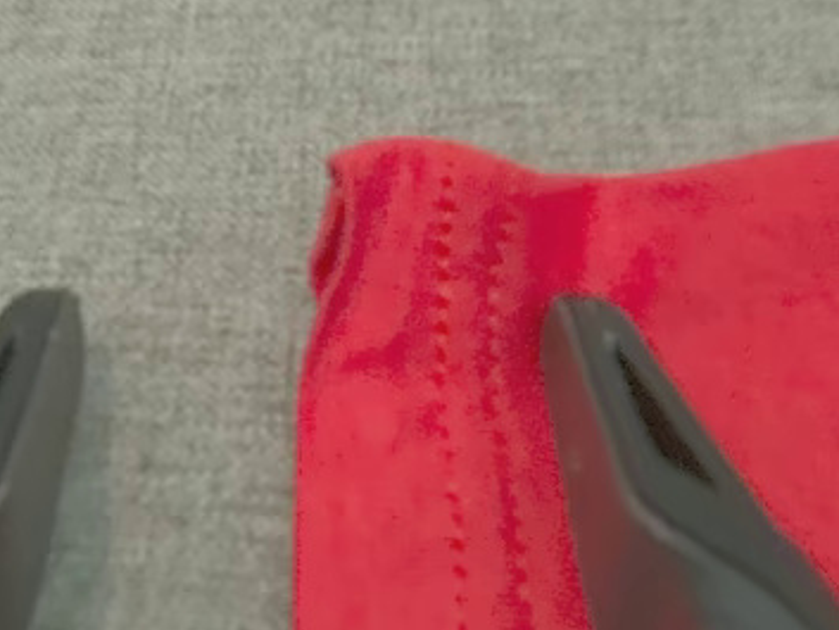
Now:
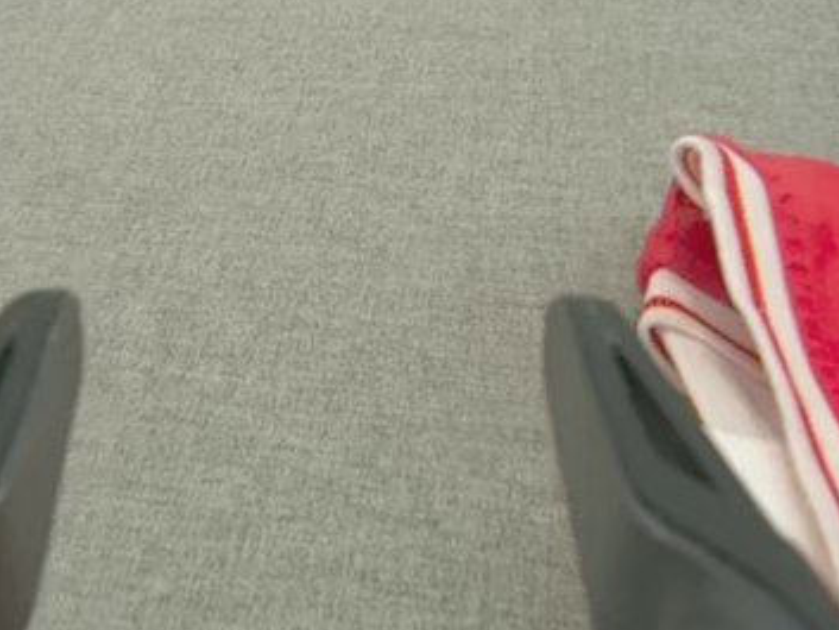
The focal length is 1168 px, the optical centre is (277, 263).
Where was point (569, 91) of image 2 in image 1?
[510, 50]
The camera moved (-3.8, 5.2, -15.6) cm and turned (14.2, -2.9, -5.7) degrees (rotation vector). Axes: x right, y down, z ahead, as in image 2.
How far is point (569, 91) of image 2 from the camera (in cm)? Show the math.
Match in image 1: (510, 50)
Lens distortion: small
Without the rotation = (510, 50) rotated by (-14.2, 2.9, 5.7) degrees = (575, 368)
Disparity in y = 368 - 91 = 277 px
Pixels from centre = 368 - 263 = 105 px
Depth = (focal length · move down - pixels from centre · move ahead) / disparity = (1168 · 5.2 - 105 · (-15.6)) / 277 = (6073.6 - (-1638)) / 277 = 7711.6 / 277 = 27.8 cm
